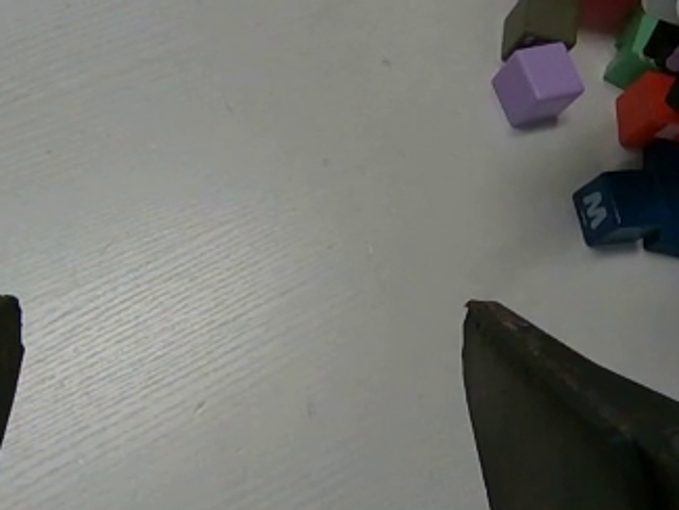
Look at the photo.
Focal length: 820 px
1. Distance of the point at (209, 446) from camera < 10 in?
No
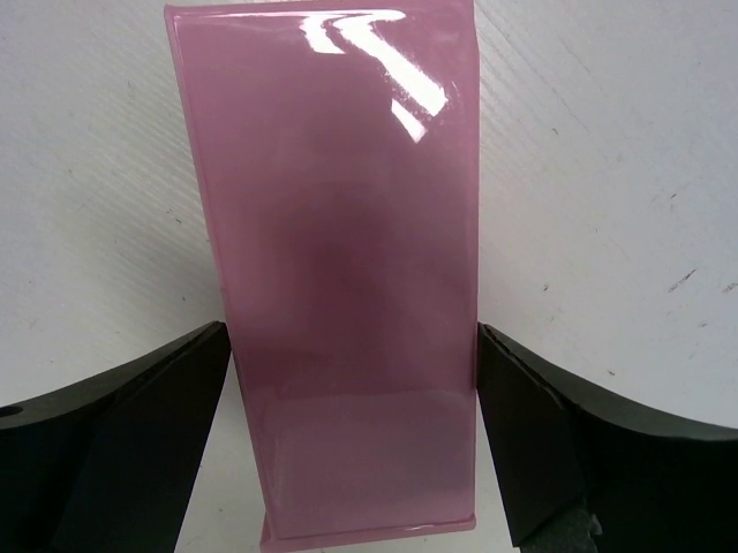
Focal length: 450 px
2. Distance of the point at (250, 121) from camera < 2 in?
No
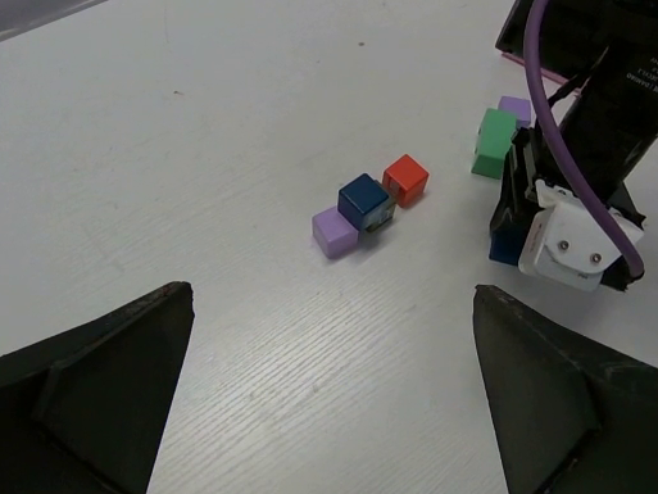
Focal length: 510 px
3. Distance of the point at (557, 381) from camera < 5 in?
Yes
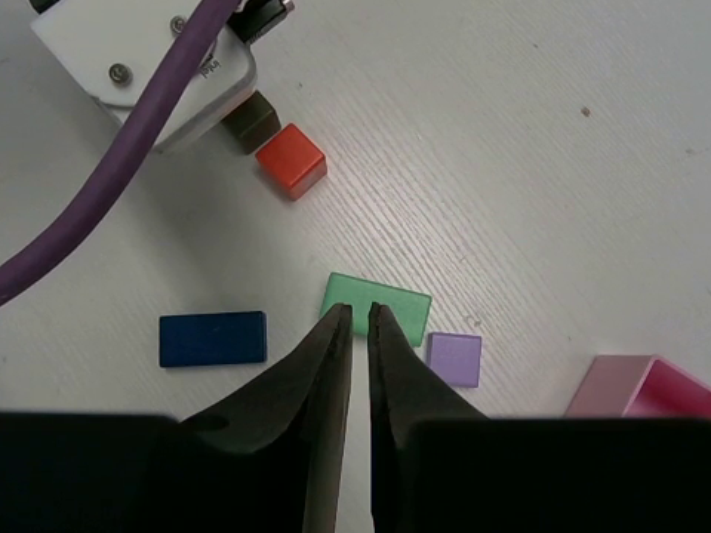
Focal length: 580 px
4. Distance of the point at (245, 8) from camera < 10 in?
Yes
